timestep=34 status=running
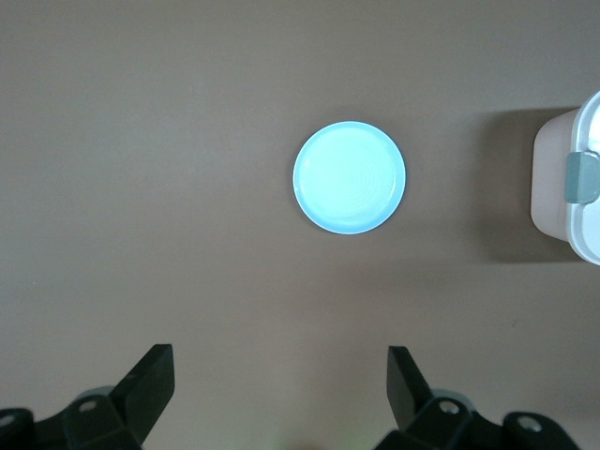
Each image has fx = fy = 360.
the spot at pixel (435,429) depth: 0.095 meters
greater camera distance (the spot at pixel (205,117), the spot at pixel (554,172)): the spot at pixel (205,117)
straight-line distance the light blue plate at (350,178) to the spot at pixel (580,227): 0.326 meters
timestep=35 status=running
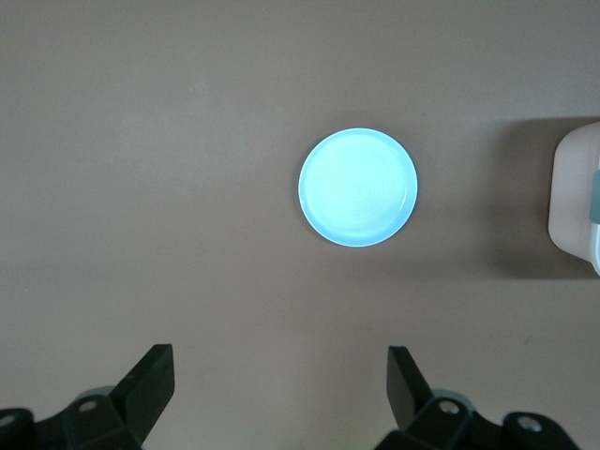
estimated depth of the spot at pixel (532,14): 0.533 meters
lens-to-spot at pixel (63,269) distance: 0.632 meters
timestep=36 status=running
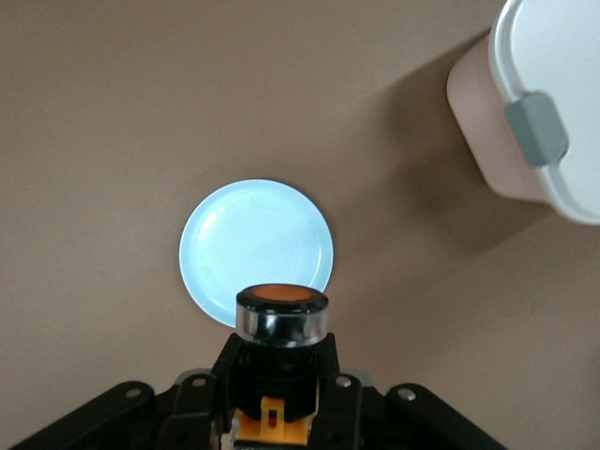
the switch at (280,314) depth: 0.127 meters
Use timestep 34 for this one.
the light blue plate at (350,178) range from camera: 0.613 meters
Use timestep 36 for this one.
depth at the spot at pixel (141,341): 0.452 meters
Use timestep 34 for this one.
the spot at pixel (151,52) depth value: 0.601 meters
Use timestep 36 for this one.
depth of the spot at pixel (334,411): 0.096 meters
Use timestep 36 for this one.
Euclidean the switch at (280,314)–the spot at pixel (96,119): 0.405 meters
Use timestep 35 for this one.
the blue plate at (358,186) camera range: 0.581 meters
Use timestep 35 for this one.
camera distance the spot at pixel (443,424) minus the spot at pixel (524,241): -0.491 meters
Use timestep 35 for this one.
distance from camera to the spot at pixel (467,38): 0.542 meters
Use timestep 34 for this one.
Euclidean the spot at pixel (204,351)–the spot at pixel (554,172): 0.649 meters
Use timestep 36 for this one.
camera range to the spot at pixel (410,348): 0.495 meters
